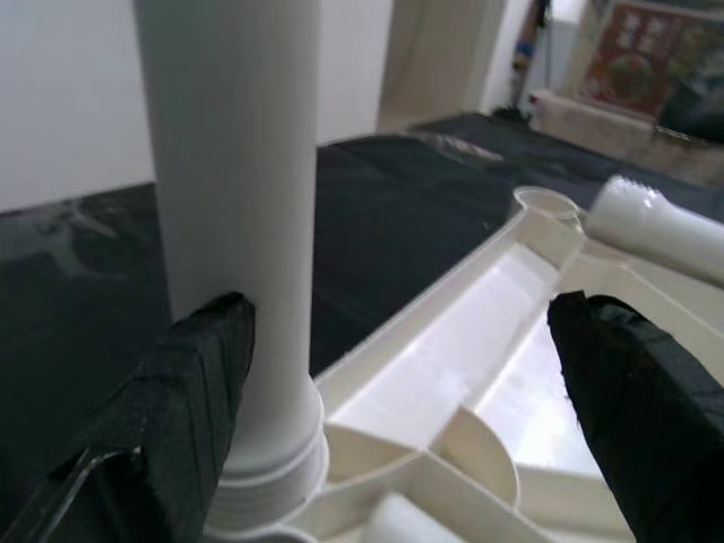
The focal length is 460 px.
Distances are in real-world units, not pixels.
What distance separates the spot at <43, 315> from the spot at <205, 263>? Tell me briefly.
Approximately 224 millimetres.
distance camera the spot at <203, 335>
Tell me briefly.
Maybe 79 millimetres.
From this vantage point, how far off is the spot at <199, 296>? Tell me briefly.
Somewhere near 104 millimetres.
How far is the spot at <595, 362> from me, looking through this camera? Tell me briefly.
Depth: 83 millimetres.
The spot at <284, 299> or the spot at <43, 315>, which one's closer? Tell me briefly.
Going with the spot at <284, 299>.
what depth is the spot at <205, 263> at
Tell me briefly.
Maybe 101 millimetres.
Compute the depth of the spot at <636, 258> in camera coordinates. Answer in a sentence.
The spot at <636, 258> sits about 310 millimetres away.
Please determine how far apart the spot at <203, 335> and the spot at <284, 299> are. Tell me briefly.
approx 33 millimetres
